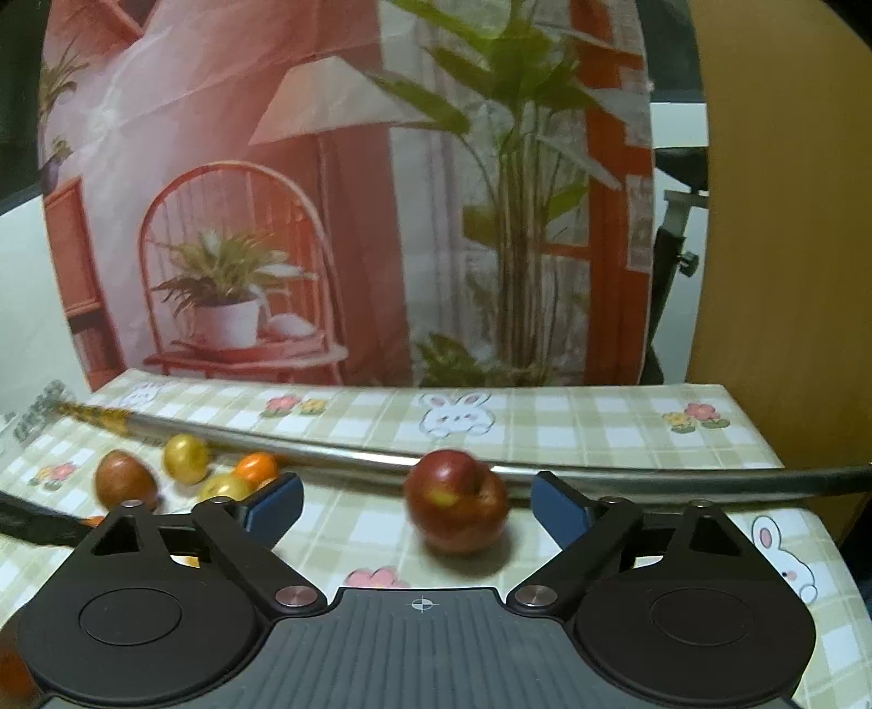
Prompt: Interpolating halfway from the brown round fruit seen at column 122, row 478 toward the red apple, is the new point to the left or right of where you started?
[1] left
[2] right
Response: 2

Prompt: To make the brown round fruit seen at column 122, row 478's bounding box enclose the red apple as well, do you extend it on the right or left side?
[1] left
[2] right
Response: 2

